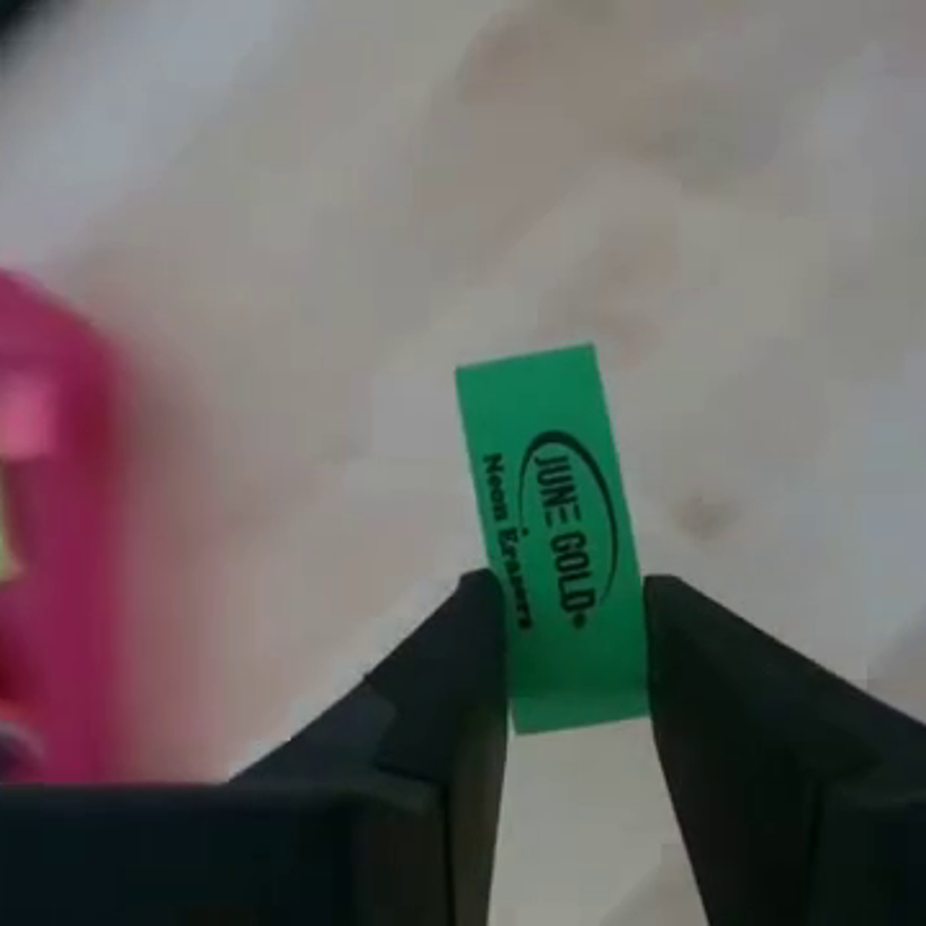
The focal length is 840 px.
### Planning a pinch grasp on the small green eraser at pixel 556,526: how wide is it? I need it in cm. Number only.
1.8

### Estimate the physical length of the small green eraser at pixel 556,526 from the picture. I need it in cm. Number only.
4.6

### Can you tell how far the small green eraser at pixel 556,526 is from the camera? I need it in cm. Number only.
10.2

